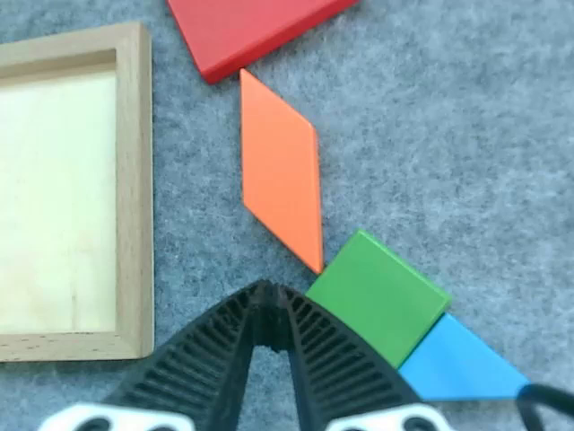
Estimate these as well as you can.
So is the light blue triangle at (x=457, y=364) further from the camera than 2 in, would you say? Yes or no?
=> Yes.
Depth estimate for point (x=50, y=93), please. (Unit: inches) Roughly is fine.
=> 6 in.
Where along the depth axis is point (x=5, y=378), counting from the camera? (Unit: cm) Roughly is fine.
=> 15 cm.
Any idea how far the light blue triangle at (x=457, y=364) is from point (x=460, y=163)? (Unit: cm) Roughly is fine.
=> 6 cm.
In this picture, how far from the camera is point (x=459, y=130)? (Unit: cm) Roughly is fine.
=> 14 cm.
